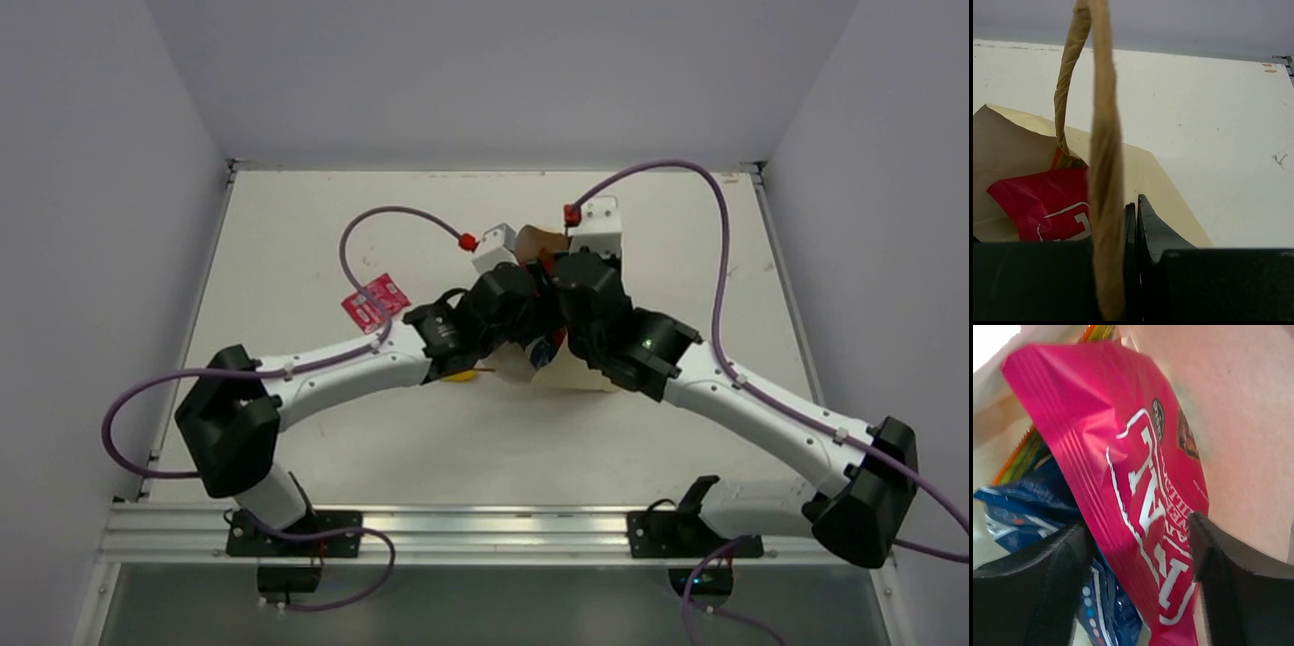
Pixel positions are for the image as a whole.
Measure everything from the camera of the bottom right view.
Range to the large magenta pouch at (x=1130, y=459)?
A. 35.7 inches
B. 17.8 inches
C. 8.8 inches
D. 4.4 inches

D.

From the camera, how far is point (x=1043, y=374)?
A. 0.9 inches
B. 3.6 inches
C. 1.8 inches

B.

Give me the range from the camera to point (x=1026, y=368).
A. 3.6 inches
B. 2.3 inches

A.

Now find how far the large magenta pouch at (x=1130, y=459) is from point (x=1137, y=399).
A. 0.3 inches
B. 1.4 inches
C. 0.7 inches

B.

how far away is point (x=1026, y=368) from point (x=1098, y=525)
A. 1.5 inches
B. 2.4 inches

B.

Can you tell me whether point (x=1137, y=399) or point (x=1098, y=525) is closer to the camera?
A. point (x=1137, y=399)
B. point (x=1098, y=525)

B.

